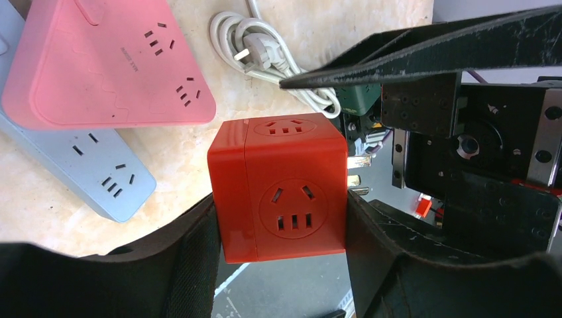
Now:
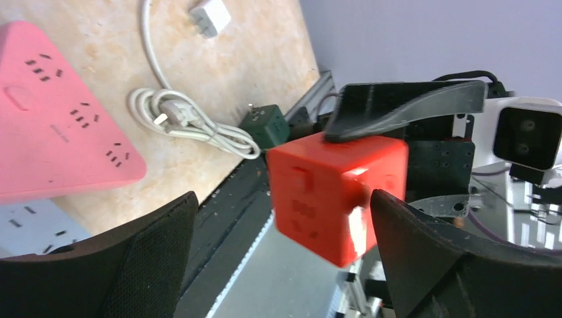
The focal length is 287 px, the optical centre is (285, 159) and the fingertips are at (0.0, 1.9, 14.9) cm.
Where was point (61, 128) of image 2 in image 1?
[132, 52]
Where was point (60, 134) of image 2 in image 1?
[130, 60]
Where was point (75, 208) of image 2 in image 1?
[138, 138]
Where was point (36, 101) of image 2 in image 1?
[107, 15]
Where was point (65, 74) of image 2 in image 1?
out of view
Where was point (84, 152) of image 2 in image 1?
[153, 85]
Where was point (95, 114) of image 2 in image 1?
[172, 39]
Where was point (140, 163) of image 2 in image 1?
[209, 104]
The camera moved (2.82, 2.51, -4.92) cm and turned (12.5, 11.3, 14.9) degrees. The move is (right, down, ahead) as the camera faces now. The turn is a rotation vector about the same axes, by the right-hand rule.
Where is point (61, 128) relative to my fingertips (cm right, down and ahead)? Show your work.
Match in image 1: (132, 52)
Lens distortion: small
With the camera's turn undone = (132, 52) rotated by (-12.5, -11.3, -14.9) degrees = (42, 162)
Parallax in y = 162 - 128 = 34 px
Pixels from centre = 162 - 159 = 3 px
Depth = (focal length * move down - pixels from centre * move ahead) / parallax = (287 * 2.51 - 3 * (-4.92)) / 34 = (720.37 - (-14.76)) / 34 = 735.13 / 34 = 21.6 cm
Right of the camera ≈ -17.1 cm
Down from the camera ≈ -2.4 cm
From the fingertips = (right, down, depth) - fingertips = (-17.1, -2.4, 21.6) - (0.0, 1.9, 14.9) = (-17.1, -4.3, 6.7) cm
Between the fingers? no
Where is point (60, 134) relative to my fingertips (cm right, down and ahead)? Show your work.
Match in image 1: (130, 60)
Lens distortion: small
With the camera's turn undone = (130, 60) rotated by (-12.5, -11.3, -14.9) degrees = (40, 171)
Parallax in y = 171 - 134 = 37 px
Pixels from centre = 171 - 159 = 12 px
Depth = (focal length * move down - pixels from centre * move ahead) / parallax = (287 * 2.51 - 12 * (-4.92)) / 37 = (720.37 - (-59.04)) / 37 = 779.41 / 37 = 21.1 cm
Right of the camera ≈ -16.8 cm
Down from the camera ≈ -1.9 cm
From the fingertips = (right, down, depth) - fingertips = (-16.8, -1.9, 21.1) - (0.0, 1.9, 14.9) = (-16.8, -3.8, 6.2) cm
Between the fingers? no
